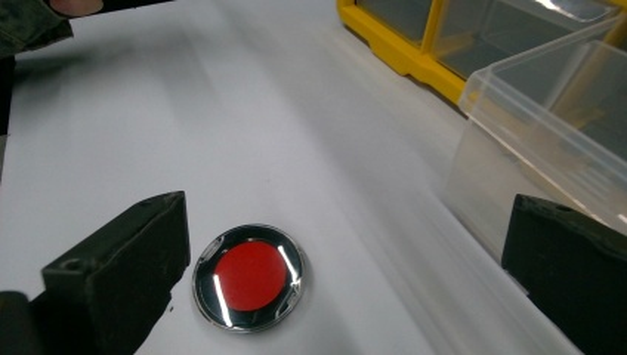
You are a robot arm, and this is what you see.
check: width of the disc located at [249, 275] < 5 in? Yes.
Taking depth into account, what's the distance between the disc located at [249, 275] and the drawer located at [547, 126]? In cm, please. 15.5 cm.
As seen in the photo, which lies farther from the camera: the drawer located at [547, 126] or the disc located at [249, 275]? The disc.
